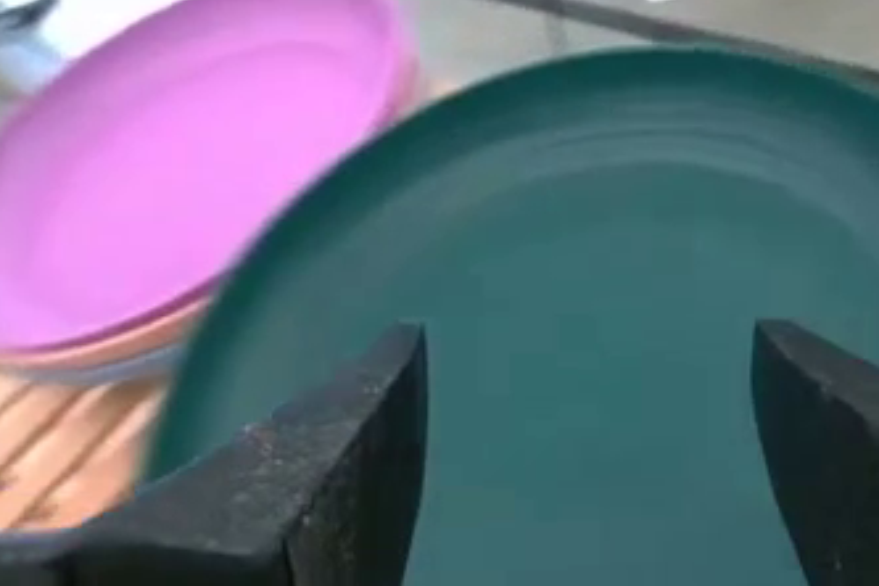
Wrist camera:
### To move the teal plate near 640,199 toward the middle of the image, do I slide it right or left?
left

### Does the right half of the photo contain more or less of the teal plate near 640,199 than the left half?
more

